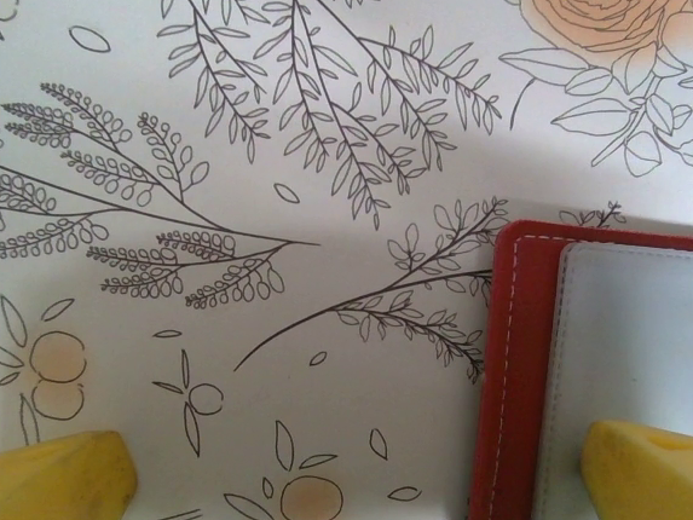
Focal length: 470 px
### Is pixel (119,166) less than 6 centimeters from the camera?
No.

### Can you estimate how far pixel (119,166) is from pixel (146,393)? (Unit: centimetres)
4.5 centimeters.

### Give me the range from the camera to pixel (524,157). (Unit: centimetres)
10.0 centimeters.

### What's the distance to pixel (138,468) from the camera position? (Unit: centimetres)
9.2 centimeters.

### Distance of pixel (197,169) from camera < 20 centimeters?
Yes.

